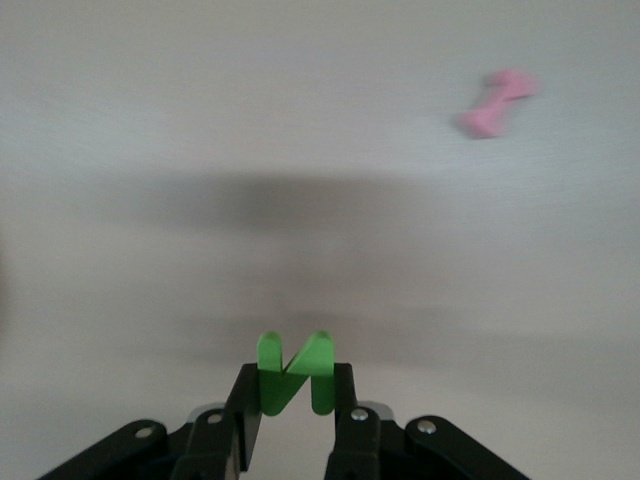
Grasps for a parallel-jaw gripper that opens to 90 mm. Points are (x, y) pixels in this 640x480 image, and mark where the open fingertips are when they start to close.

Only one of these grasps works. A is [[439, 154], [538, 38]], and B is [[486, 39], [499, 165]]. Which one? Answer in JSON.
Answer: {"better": "A", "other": "slips"}

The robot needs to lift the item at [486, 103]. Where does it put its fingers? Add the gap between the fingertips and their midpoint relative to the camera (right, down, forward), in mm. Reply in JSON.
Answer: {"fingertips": [[443, 145], [546, 58]], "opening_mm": 62, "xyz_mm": [86, -69, 192]}

